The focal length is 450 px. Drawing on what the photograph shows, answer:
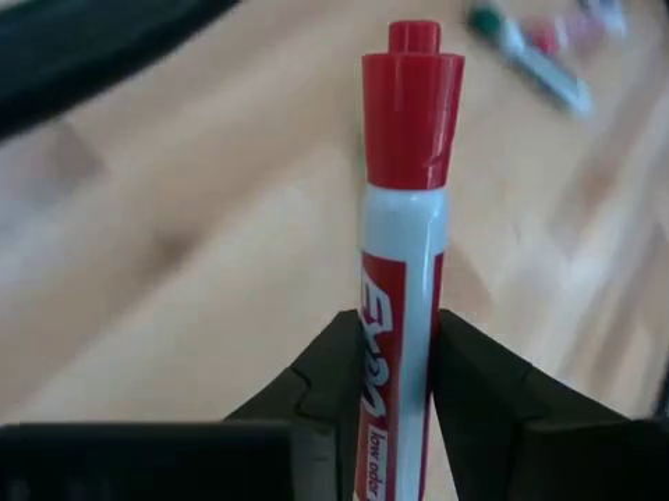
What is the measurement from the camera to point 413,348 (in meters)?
0.087

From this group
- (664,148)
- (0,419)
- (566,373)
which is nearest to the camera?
(0,419)

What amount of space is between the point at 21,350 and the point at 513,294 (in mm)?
246

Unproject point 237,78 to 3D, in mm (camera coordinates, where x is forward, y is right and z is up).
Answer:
(202, -43, 76)

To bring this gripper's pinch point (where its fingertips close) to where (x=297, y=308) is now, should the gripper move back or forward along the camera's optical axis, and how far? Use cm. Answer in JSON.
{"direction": "forward", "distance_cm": 9.2}

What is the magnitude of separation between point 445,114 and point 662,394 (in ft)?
1.289

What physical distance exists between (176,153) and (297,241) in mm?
62

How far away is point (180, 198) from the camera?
0.182m

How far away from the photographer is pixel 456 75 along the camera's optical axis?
7.1cm

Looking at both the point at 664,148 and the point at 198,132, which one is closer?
the point at 198,132

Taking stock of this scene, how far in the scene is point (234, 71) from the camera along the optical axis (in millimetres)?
202

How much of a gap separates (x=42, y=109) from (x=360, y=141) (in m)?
0.135

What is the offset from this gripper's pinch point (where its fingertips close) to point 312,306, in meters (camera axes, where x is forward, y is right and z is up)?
(0.096, -0.025, -0.005)

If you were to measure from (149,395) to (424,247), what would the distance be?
13.2 cm

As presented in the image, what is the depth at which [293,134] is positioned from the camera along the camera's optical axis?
0.696 feet

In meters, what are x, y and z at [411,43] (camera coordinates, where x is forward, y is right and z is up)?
(0.072, 0.012, 0.033)

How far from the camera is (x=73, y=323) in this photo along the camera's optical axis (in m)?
0.158

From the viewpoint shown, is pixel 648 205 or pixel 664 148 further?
pixel 664 148

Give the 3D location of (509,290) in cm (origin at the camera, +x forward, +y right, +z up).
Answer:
(27.3, 10.8, -2.4)

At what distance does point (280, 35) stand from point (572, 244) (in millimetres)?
239

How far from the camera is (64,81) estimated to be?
168 mm

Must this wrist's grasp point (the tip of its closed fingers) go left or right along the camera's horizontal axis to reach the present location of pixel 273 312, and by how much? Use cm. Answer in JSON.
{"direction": "left", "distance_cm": 4.1}

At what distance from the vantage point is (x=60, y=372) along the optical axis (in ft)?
0.507

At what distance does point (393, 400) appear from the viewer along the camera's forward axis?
3.52 inches

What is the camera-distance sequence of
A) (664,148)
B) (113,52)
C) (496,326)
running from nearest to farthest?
(113,52)
(496,326)
(664,148)

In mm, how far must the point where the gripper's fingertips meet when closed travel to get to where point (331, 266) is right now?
106

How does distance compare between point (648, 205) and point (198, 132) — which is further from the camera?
point (648, 205)
